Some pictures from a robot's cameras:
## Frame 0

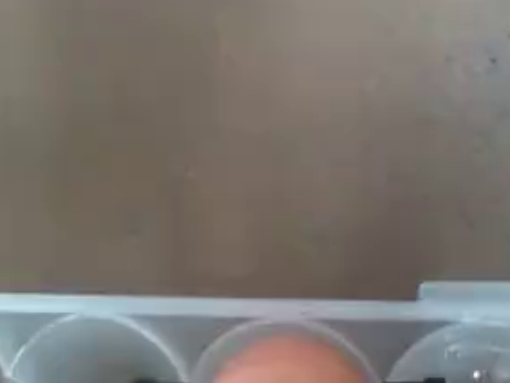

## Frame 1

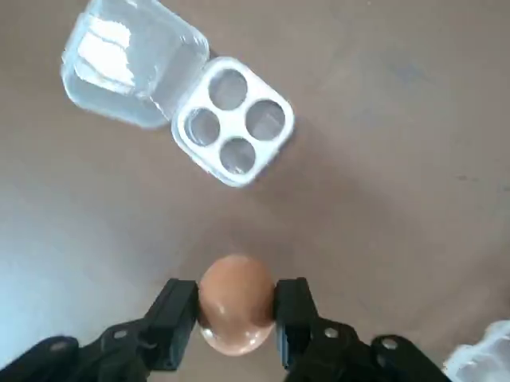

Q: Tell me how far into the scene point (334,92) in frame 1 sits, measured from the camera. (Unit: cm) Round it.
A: 31
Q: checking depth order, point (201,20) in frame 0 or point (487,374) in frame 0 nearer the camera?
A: point (487,374) in frame 0
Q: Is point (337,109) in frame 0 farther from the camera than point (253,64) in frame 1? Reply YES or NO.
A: NO
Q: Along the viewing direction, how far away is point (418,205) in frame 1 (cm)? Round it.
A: 32
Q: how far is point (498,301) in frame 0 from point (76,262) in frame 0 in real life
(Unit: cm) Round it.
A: 12
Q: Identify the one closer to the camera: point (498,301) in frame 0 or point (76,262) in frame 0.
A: point (498,301) in frame 0
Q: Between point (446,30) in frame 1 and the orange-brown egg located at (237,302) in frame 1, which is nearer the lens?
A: orange-brown egg located at (237,302) in frame 1
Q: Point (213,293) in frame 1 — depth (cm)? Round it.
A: 13
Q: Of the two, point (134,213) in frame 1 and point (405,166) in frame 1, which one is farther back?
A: point (134,213) in frame 1
